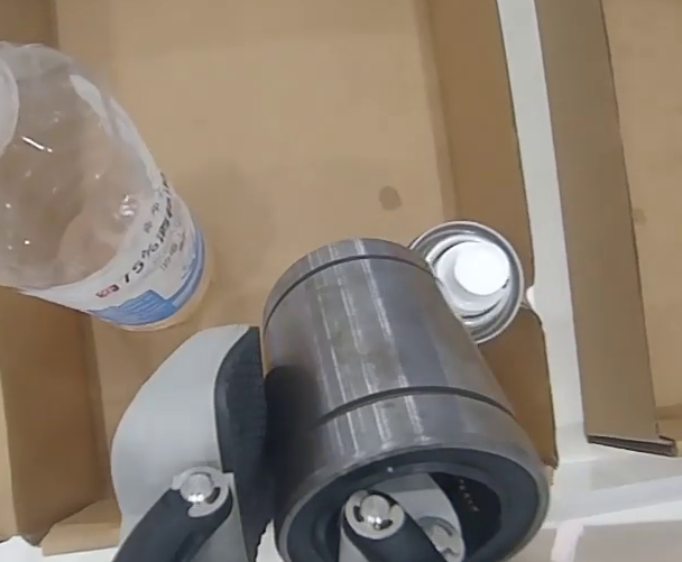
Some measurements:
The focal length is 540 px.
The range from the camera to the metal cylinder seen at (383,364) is 10.9cm.
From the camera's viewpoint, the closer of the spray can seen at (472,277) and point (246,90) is the spray can seen at (472,277).
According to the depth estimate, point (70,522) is 19.8cm from the camera.
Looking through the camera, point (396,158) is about 29.8cm away.
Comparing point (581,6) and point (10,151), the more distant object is point (581,6).
